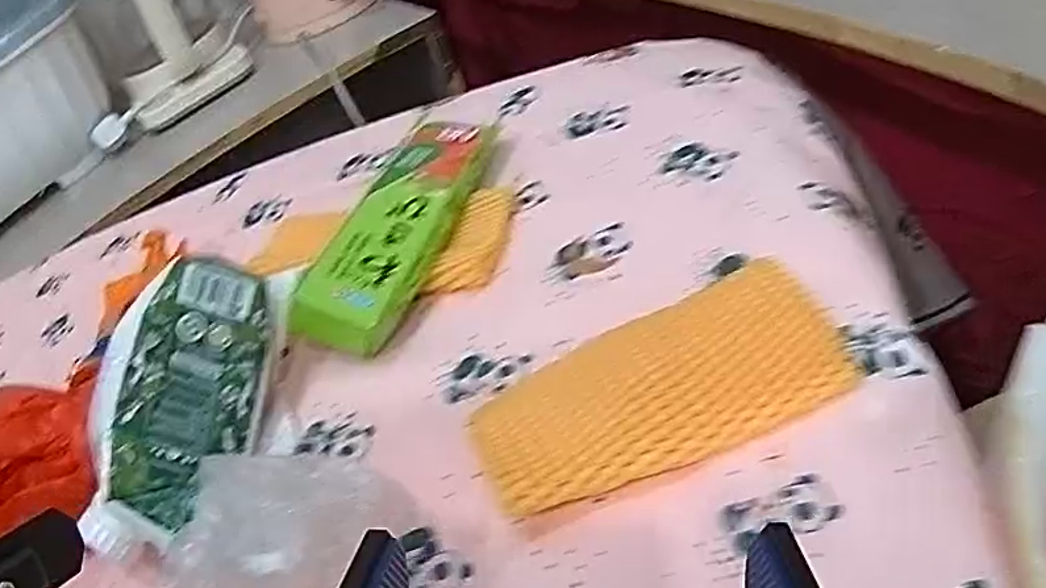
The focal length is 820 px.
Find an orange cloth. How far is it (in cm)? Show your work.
Position in the image: (657, 387)
Opposite edges: (488, 481), (828, 314)
Size in the image = √((828 - 488)² + (481 - 314)²) = 379 px
True size ≈ 13.4 cm
Depth = focal length × true size / size in the image = 820 × 13.4 / 379 = 29.0 cm
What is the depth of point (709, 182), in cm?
37.6
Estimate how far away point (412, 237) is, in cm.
37.1
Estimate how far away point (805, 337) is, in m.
0.283
